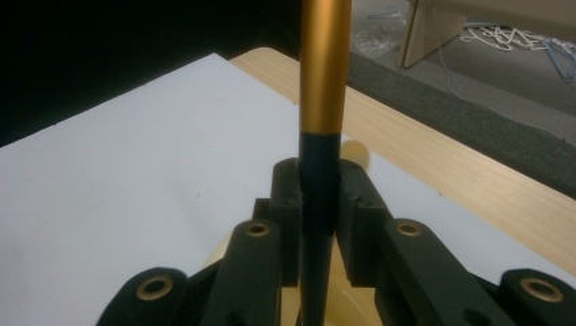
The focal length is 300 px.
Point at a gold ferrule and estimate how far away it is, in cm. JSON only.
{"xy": [326, 14], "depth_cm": 7.3}
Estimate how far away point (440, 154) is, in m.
0.331
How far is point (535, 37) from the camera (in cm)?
174.2
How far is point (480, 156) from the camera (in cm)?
32.5
